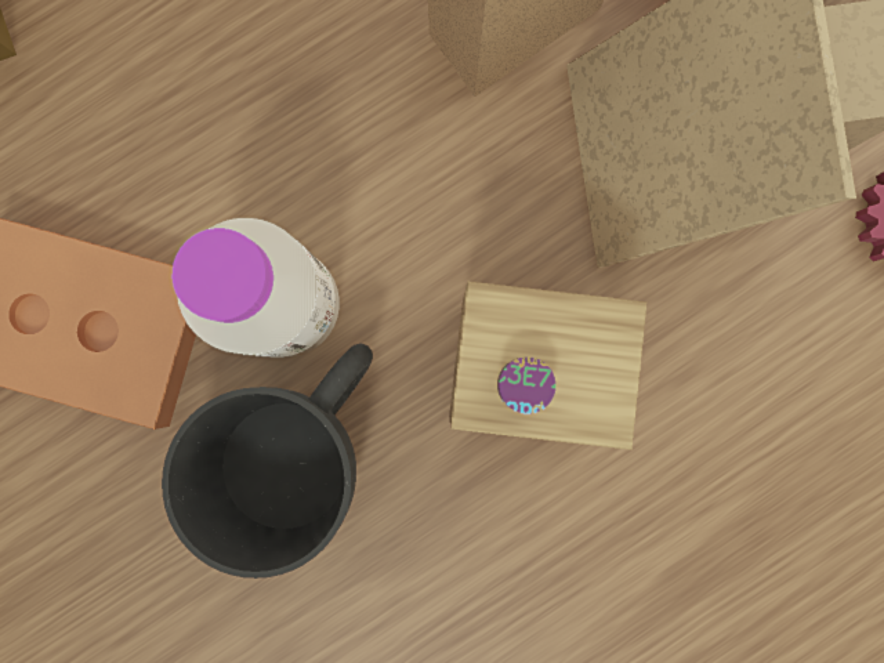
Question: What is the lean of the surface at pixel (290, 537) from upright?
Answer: 11°

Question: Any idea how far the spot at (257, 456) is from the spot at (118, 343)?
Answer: 7.7 centimeters

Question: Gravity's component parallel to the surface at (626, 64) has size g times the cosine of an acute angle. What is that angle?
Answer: 31°

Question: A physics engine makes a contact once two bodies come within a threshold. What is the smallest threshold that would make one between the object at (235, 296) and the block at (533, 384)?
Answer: 5.5 centimeters

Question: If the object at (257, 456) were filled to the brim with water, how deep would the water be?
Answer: 5.4 centimeters

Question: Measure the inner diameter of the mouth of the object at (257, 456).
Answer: 6.7 centimeters

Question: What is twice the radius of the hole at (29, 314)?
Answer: 1.8 centimeters

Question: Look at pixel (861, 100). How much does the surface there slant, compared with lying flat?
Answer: 0°

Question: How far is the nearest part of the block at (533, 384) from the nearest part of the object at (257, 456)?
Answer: 3.4 centimeters

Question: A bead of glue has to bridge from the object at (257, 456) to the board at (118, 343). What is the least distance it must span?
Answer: 2.2 centimeters

